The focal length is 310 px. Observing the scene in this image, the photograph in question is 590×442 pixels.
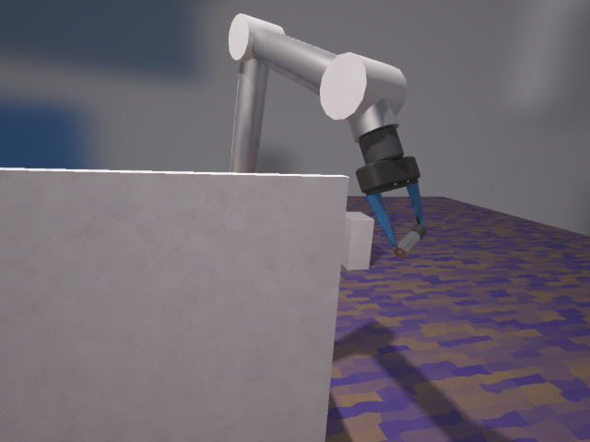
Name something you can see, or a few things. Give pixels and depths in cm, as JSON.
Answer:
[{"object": "battery", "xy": [409, 241], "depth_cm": 45.7}]

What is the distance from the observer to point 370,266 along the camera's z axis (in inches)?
100.43

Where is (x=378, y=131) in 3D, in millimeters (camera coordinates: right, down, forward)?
(122, -132, 450)

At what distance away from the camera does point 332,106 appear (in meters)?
0.469

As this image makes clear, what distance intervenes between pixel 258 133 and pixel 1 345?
616 mm

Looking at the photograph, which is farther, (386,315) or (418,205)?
(386,315)

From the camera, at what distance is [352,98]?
1.436 ft

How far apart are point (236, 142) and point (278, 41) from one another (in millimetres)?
261

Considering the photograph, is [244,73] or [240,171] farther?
[240,171]

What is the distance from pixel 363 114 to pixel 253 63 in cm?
37.7

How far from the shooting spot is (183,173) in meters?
0.342

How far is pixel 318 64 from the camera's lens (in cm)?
51.0

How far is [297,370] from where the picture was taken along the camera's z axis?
1.459ft

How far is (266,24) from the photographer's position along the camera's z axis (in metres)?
0.685

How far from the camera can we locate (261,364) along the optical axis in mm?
428

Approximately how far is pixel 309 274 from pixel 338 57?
1.036 feet

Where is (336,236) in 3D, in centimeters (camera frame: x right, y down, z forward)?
(5.5, 2.0, 40.3)

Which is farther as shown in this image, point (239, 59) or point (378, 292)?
point (378, 292)
